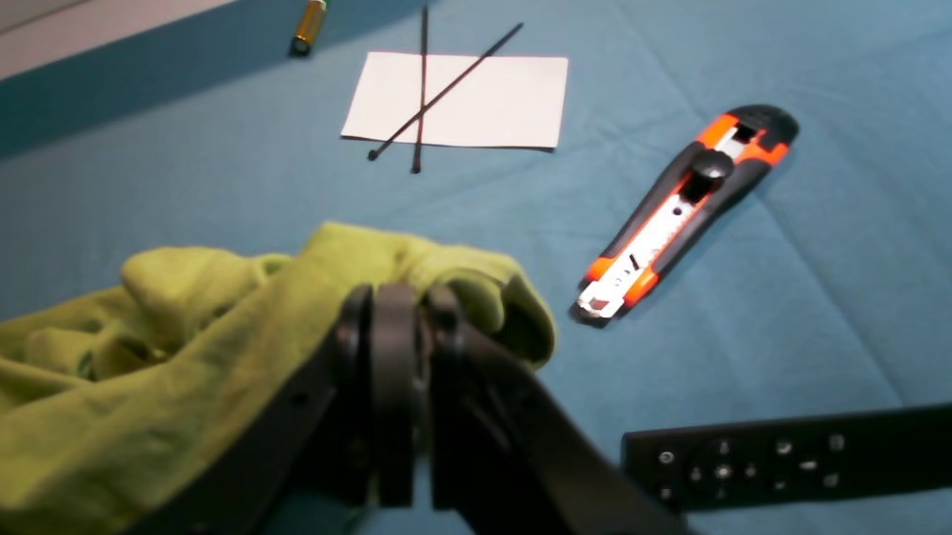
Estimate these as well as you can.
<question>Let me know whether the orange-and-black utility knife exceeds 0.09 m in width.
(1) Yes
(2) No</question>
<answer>2</answer>
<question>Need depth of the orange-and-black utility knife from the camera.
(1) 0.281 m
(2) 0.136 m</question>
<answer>1</answer>
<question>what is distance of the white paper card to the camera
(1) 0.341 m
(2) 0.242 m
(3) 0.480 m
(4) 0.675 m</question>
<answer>1</answer>
